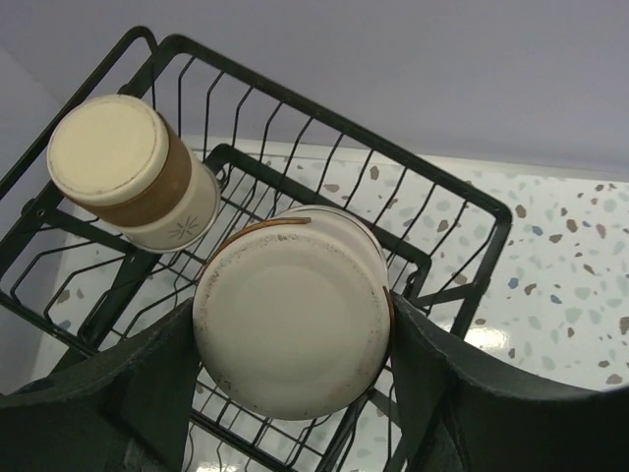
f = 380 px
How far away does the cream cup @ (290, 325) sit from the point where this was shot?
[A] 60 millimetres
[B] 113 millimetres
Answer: [B]
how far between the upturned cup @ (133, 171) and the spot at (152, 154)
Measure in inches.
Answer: 0.5 inches.
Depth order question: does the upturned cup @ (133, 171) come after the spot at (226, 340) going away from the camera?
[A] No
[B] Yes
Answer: [B]
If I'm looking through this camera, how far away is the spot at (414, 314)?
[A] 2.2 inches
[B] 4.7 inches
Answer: [B]
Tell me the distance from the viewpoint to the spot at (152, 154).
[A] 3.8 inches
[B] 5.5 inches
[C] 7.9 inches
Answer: [C]
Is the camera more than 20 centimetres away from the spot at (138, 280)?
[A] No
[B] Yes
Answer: [B]
